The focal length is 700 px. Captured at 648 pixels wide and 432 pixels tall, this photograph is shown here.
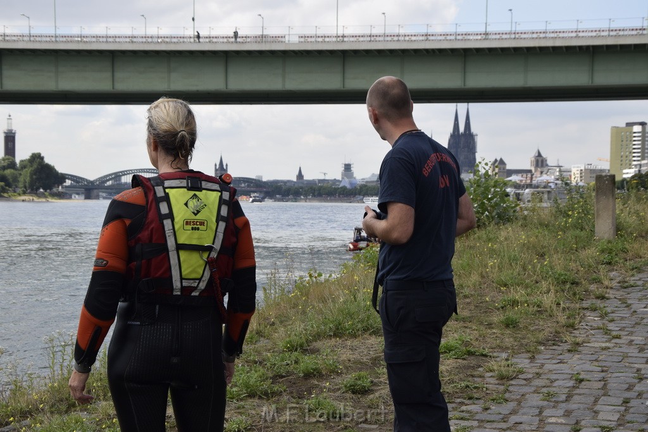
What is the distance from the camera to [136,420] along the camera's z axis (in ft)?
9.30

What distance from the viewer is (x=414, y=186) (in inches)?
131

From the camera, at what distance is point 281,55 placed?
27719 mm

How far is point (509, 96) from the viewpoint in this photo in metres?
29.2

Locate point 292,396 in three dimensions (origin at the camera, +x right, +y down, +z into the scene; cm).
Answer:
(-25, 142, 554)

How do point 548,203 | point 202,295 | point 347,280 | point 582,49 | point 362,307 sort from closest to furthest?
point 202,295 < point 362,307 < point 347,280 < point 548,203 < point 582,49

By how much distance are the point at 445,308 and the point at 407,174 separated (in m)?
0.68

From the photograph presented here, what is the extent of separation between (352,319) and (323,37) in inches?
817

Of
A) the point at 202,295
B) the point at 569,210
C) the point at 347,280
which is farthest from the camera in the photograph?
the point at 569,210

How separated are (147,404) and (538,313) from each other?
616 cm

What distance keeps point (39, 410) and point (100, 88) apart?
2376cm

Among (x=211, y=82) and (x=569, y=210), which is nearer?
(x=569, y=210)

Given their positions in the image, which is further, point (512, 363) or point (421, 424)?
point (512, 363)

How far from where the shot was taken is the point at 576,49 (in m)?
25.8

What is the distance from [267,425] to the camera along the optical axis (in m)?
4.88

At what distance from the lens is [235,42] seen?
2736cm

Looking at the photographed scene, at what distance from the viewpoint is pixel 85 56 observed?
2794cm

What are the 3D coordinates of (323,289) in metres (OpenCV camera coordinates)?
(-0.01, 1.03, 9.92)

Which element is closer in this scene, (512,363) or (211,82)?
(512,363)

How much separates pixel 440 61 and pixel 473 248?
1613cm

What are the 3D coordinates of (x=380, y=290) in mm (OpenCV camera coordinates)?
(711, 940, 8938)

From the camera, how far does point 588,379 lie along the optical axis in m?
5.64

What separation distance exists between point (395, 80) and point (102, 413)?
3.54 meters
